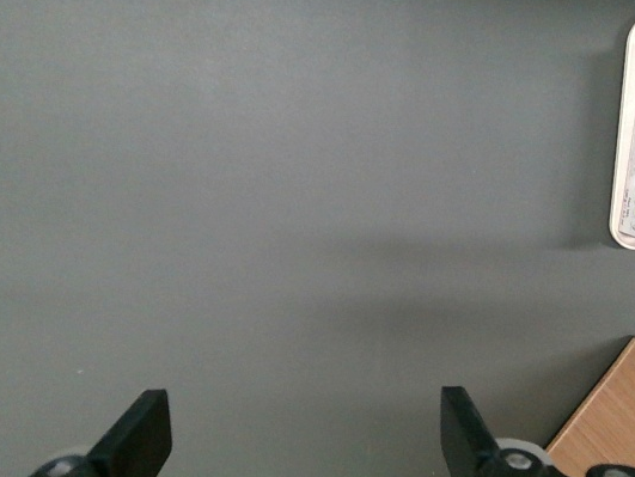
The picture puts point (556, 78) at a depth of 504 millimeters.
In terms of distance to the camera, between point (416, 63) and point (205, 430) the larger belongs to point (205, 430).
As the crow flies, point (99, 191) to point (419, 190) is 372 millimeters.
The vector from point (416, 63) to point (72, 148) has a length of 399 millimeters.
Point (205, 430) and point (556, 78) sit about 612 millimeters from each other.
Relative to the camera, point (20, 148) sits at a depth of 540 millimeters.
